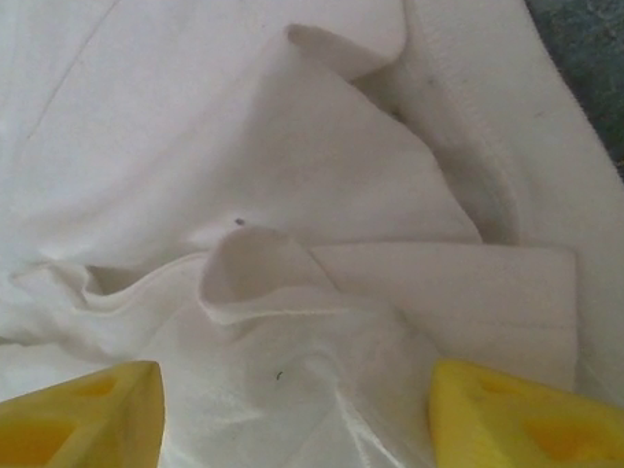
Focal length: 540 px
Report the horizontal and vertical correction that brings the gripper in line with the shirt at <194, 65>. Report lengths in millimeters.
28 mm left and 37 mm up, then it's aligned.

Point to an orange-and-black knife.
I can't see the orange-and-black knife here.

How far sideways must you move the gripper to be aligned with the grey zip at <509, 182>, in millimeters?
I can't spot any grey zip.

